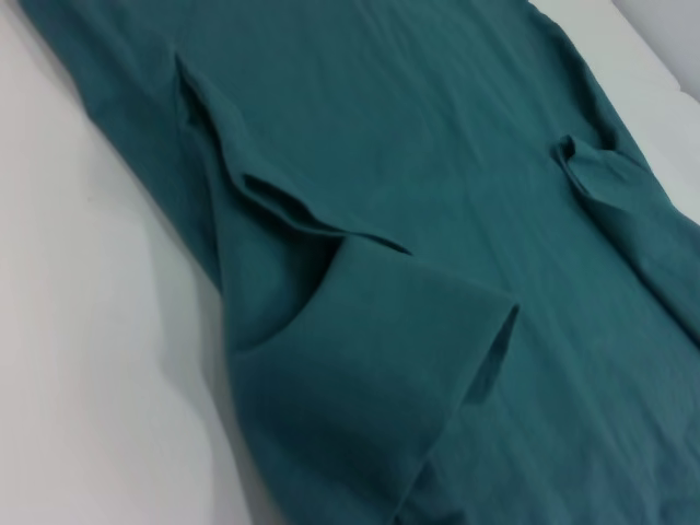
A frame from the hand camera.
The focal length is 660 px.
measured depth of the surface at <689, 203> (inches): 22.7
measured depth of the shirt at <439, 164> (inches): 14.4
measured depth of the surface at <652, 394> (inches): 13.7
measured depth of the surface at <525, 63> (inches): 21.0
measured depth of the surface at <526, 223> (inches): 15.0
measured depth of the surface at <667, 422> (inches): 13.4
